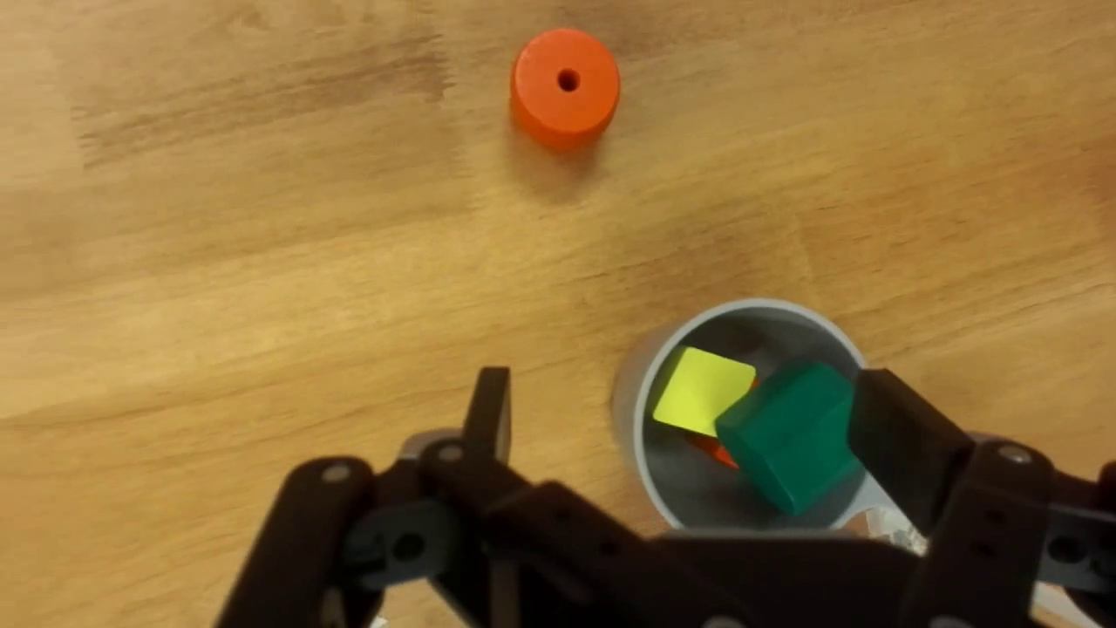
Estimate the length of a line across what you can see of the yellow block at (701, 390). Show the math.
Real size ≈ 2.9 cm
Edges: (691, 430), (712, 353)
Size in pixels = sqrt((712 - 691)^2 + (430 - 353)^2) = 80 px
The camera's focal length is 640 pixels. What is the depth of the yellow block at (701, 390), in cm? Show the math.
Distance = focal length * real size / size in pixels = 640 * 2.9 / 80 = 23.2 cm
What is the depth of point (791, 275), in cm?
27.4
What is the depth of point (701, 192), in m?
0.27
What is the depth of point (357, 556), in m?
0.10
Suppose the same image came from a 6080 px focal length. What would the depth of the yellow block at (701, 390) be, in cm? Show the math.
Distance = focal length * real size / size in pixels = 6080 * 2.9 / 80 = 220.4 cm
